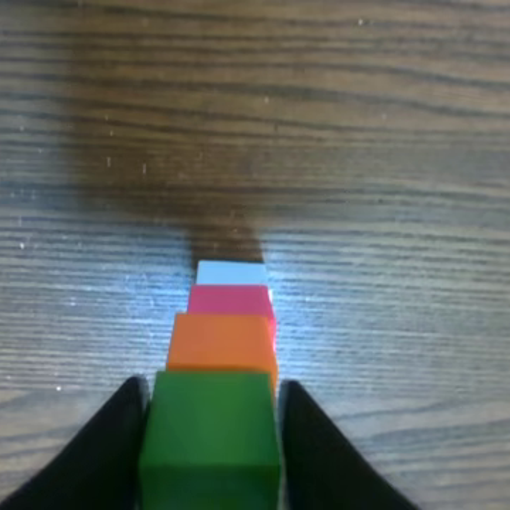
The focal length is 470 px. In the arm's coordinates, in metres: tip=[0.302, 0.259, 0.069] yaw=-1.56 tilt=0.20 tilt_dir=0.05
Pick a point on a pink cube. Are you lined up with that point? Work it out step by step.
Pink cube: at (228, 299)
Spot straight below the gripper: (213, 402)
Error right in the picture ≈ 0.004 m
Error up in the picture ≈ 0.005 m
Picture right, in the arm's axes = (cos(yaw), sin(yaw)) = (cos(-1.56), sin(-1.56)) = (0.011, -1.000)
Picture up, in the arm's axes = (-sin(yaw), cos(yaw)) = (1.000, 0.011)
Move = error right × picture right + error up × picture up = 0.004 × (0.011, -1.000) + 0.005 × (1.000, 0.011) = (0.005, -0.004) m
Goal = tip + move = (0.302, 0.259) + (0.005, -0.004) = (0.307, 0.255) m
Distance to move = √(0.005² + (-0.004)²) = 0.006 m
Lined up (within 0.02 m)? 0.006 < 0.02, so yes
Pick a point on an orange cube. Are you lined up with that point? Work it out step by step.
Orange cube: at (218, 342)
Spot straight below the gripper: (213, 402)
Error right in the picture ≈ 0.001 m
Error up in the picture ≈ 0.006 m
Picture right, in the arm's axes = (cos(yaw), sin(yaw)) = (cos(-1.56), sin(-1.56)) = (0.011, -1.000)
Picture up, in the arm's axes = (-sin(yaw), cos(yaw)) = (1.000, 0.011)
Move = error right × picture right + error up × picture up = 0.001 × (0.011, -1.000) + 0.006 × (1.000, 0.011) = (0.006, -0.001) m
Goal = tip + move = (0.302, 0.259) + (0.006, -0.001) = (0.308, 0.258) m
Distance to move = √(0.006² + (-0.001)²) = 0.006 m
Lined up (within 0.02 m)? 0.006 < 0.02, so yes
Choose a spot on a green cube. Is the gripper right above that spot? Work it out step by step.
Green cube: at (208, 462)
Spot straight below the gripper: (213, 402)
Error right in the picture ≈ 0.000 m
Error up in the picture ≈ 0.007 m, after correcting for the viewing angle (in raw pixels, the point is below the landing spot)
Picture right, in the arm's axes = (cos(yaw), sin(yaw)) = (cos(-1.56), sin(-1.56)) = (0.011, -1.000)
Picture up, in the arm's axes = (-sin(yaw), cos(yaw)) = (1.000, 0.011)
Move = error right × picture right + error up × picture up = 0.000 × (0.011, -1.000) + 0.007 × (1.000, 0.011) = (0.007, 0.000) m
Goal = tip + move = (0.302, 0.259) + (0.007, 0.000) = (0.309, 0.259) m
Distance to move = √(0.007² + 0.000²) = 0.007 m
Lined up (within 0.02 m)? 0.007 < 0.02, so yes
